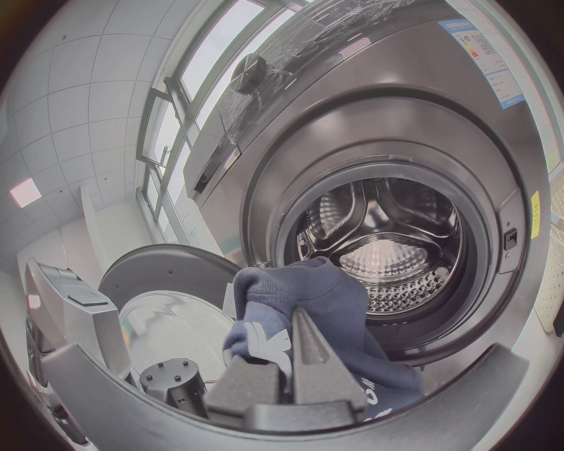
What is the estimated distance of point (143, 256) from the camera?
8.43 inches

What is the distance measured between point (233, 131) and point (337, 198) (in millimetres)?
362

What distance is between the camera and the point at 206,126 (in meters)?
0.237

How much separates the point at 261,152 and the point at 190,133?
166.7 centimetres

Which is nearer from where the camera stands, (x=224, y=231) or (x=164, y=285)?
(x=164, y=285)

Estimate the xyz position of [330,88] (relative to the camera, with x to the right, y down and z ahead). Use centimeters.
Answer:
(5.0, -14.0, 12.1)

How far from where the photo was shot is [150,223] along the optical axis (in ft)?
9.717

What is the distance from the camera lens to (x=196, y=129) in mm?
1351

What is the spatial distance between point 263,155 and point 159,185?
3157 mm

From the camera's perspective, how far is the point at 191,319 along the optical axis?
211 mm

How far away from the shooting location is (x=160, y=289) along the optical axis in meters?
0.219

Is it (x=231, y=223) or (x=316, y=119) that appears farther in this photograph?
(x=231, y=223)

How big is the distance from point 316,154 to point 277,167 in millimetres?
56

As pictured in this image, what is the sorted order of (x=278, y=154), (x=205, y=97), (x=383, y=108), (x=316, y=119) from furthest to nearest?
(x=205, y=97), (x=278, y=154), (x=316, y=119), (x=383, y=108)

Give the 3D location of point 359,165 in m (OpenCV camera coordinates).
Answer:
(0.080, -0.062, 0.143)

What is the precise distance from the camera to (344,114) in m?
0.131

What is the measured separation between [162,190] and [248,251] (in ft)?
9.871

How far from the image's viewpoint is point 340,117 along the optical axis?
134 millimetres

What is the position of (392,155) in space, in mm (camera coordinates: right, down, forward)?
(109, -68, 123)

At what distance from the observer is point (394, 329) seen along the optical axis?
0.217 metres

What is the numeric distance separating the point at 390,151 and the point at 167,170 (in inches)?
107.60

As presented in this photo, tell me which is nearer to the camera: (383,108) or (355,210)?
(383,108)

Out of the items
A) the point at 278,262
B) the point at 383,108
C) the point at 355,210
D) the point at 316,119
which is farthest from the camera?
the point at 355,210
